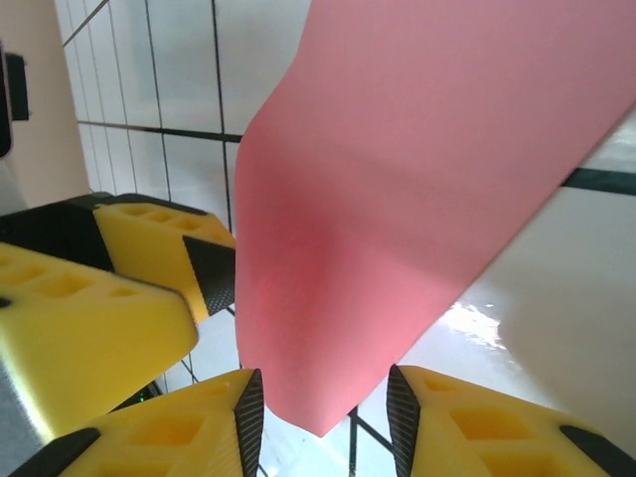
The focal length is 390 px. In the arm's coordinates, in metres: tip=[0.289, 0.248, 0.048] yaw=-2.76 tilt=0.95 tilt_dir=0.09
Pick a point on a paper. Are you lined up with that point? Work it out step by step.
Paper: at (397, 179)
Spot straight below the gripper: (427, 341)
Offset right in the picture ~ -0.010 m
Offset up in the picture ~ 0.047 m
Picture right, in the arm's axes = (cos(yaw), sin(yaw)) = (cos(-2.76), sin(-2.76)) = (-0.928, -0.372)
Picture up, in the arm's axes = (-sin(yaw), cos(yaw)) = (0.372, -0.928)
Move = offset right * picture right + offset up * picture up = -0.010 * (-0.928, -0.372) + 0.047 * (0.372, -0.928) = (0.027, -0.040) m
Goal = tip + move = (0.289, 0.248) + (0.027, -0.040) = (0.316, 0.208) m
Length of the move = sqrt(0.027**2 + (-0.040)**2) = 0.048 m
Lined up (within 0.02 m)? 0.048 >= 0.02, so no
